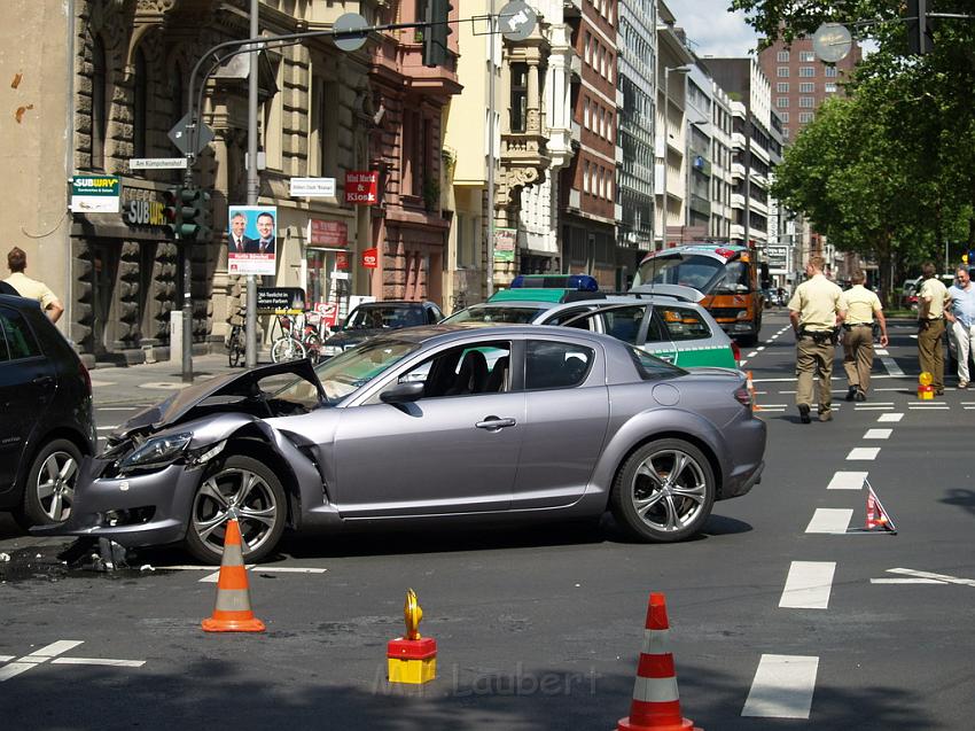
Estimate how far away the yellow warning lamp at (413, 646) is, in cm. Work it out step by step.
Endpoints: (410, 589), (410, 684)
Actual span ≈ 37.6 cm
Span in the image = 684 − 589 = 95 px
Focal length ≈ 1730 px
Distance = focal length × actual span / span in the image = 1730 × 37.6 / 95 = 684.7 cm
